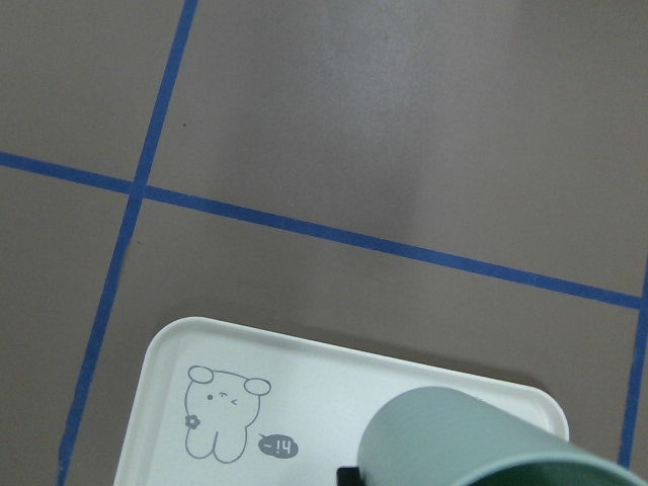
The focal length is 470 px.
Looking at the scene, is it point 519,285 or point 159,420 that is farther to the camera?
point 519,285

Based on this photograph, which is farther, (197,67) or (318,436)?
(197,67)

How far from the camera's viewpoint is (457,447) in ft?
0.48

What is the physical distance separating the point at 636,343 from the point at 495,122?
0.669 feet

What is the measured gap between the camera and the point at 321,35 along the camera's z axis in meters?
0.37

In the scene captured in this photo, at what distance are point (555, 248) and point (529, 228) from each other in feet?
0.09

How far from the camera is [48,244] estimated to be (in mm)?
339

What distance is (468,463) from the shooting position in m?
0.14

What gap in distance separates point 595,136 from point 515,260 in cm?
12.2

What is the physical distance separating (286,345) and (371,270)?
8.4 centimetres

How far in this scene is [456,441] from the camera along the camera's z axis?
0.493 feet

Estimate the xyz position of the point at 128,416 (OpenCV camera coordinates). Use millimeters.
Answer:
(-139, 125, 331)

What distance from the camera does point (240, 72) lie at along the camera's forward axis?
0.36m

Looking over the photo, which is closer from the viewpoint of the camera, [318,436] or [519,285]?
[318,436]

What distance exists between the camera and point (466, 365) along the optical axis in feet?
1.15

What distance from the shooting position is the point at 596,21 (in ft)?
1.26

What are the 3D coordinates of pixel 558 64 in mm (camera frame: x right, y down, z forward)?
(190, -144, 378)

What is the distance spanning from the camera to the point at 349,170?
0.36 meters

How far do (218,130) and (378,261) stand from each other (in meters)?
0.16

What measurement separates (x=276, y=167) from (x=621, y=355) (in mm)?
301

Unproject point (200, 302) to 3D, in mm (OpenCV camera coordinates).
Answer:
(-90, 45, 342)
